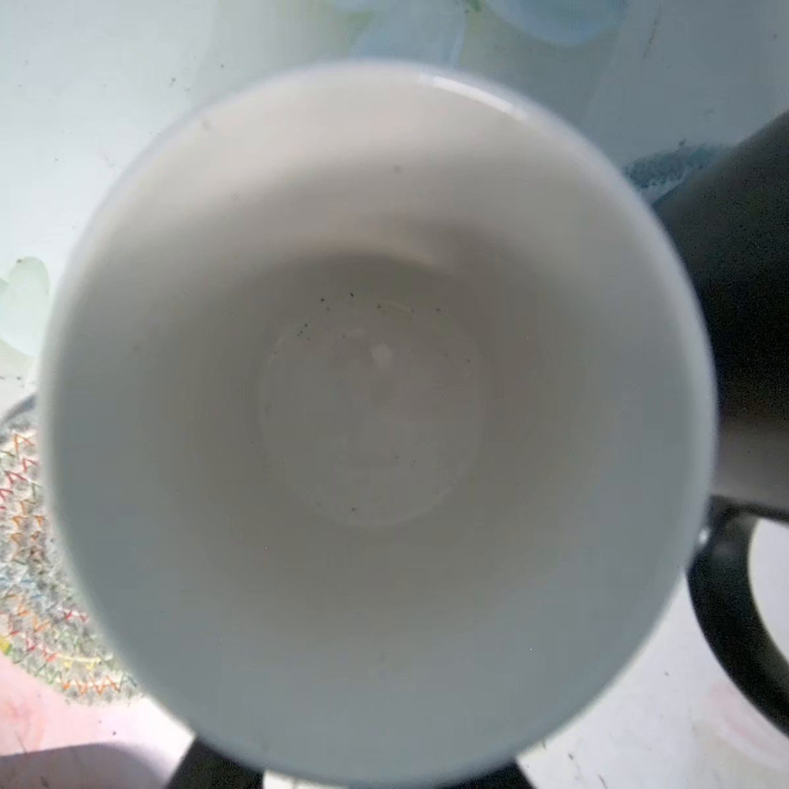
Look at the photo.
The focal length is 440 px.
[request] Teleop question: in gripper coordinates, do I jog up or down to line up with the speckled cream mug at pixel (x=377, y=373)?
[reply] It's up.
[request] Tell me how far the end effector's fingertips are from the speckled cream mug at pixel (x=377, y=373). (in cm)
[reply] 7.8cm in a straight line.
